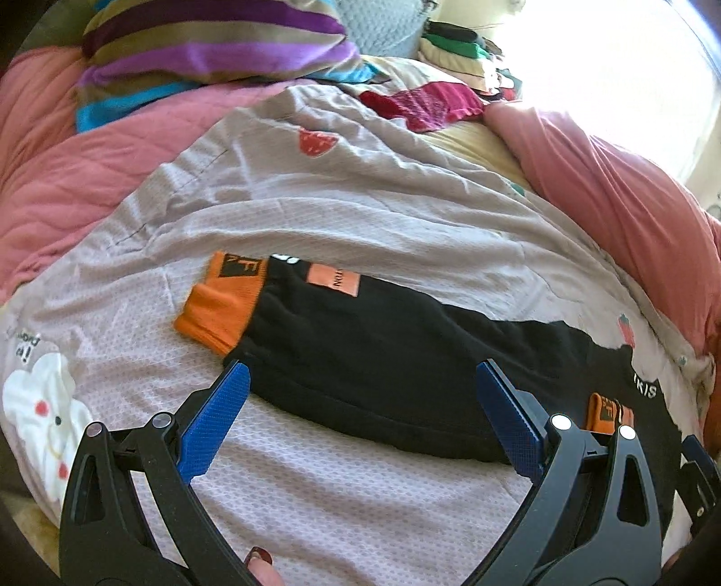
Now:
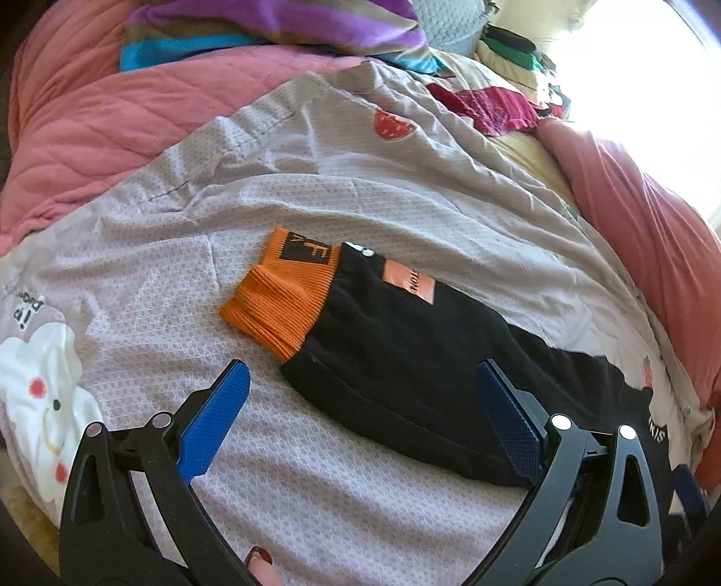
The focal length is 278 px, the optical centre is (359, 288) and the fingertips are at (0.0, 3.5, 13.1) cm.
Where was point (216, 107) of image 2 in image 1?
[160, 154]
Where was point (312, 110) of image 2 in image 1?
[243, 142]
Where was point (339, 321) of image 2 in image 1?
[268, 321]
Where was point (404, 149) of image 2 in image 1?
[331, 162]
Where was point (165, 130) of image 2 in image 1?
[121, 182]
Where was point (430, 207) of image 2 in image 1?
[353, 210]
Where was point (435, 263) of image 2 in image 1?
[359, 260]
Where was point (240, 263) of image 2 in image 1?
[190, 285]
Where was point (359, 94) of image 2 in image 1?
[285, 119]
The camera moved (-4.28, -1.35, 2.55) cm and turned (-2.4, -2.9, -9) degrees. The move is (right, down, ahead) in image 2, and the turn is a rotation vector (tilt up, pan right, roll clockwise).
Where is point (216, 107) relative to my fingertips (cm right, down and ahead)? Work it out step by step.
Match in image 1: (160, 154)
Lens distortion: too large to triangulate
Depth by eye ≈ 19.6 cm
Right of the camera ≈ -13.6 cm
Down from the camera ≈ -17.1 cm
From the fingertips = (right, down, depth) − fingertips = (-13.6, -17.1, 19.6) − (0.0, 3.5, 13.1) = (-13.6, -20.6, 6.5) cm
If I closed now, would that point be between the fingertips? no
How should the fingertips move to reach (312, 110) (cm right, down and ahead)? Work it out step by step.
Match in image 1: (243, 142)
Lens distortion: too large to triangulate
Depth by eye ≈ 23.5 cm
Right of the camera ≈ -4.7 cm
Down from the camera ≈ -17.8 cm
From the fingertips = (right, down, depth) − fingertips = (-4.7, -17.8, 23.5) − (0.0, 3.5, 13.1) = (-4.7, -21.3, 10.4) cm
If I closed now, would that point be between the fingertips? no
